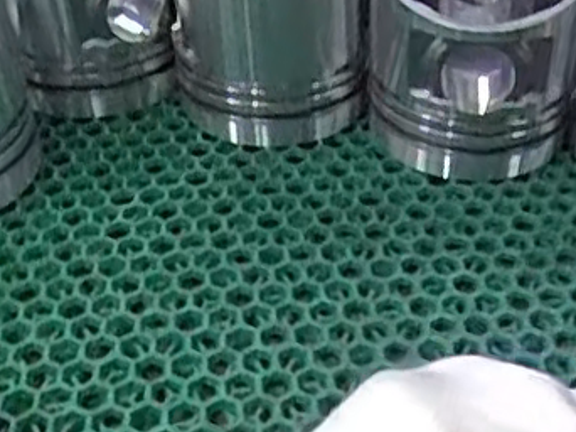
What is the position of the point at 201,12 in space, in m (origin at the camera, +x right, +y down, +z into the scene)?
(-0.035, -0.083, 0.390)

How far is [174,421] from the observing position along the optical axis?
1.022 ft

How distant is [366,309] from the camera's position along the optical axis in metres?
0.344

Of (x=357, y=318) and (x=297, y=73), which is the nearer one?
(x=357, y=318)

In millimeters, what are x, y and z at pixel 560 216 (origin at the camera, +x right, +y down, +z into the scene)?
(110, 0, 377)

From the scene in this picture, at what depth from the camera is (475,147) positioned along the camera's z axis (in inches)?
15.13

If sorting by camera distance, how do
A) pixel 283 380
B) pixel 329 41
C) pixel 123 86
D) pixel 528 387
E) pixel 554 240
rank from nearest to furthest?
pixel 528 387
pixel 283 380
pixel 554 240
pixel 329 41
pixel 123 86

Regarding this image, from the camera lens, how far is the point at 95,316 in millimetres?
348

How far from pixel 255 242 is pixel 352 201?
0.148 feet

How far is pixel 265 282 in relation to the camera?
35.6cm

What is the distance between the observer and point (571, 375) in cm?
31.9

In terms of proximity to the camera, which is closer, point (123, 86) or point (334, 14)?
point (334, 14)

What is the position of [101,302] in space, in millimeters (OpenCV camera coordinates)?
(-67, 31, 354)

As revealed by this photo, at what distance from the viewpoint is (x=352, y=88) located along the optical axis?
1.372ft

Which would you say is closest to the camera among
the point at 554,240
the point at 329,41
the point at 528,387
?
the point at 528,387

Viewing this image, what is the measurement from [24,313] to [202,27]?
134 millimetres

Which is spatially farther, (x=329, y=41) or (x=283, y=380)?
(x=329, y=41)

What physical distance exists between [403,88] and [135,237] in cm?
12.2

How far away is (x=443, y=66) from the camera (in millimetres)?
365

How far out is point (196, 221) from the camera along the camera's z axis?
0.384 meters

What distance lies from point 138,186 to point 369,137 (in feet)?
0.330

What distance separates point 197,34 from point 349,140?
3.13 inches

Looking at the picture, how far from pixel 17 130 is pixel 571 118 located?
0.764 ft
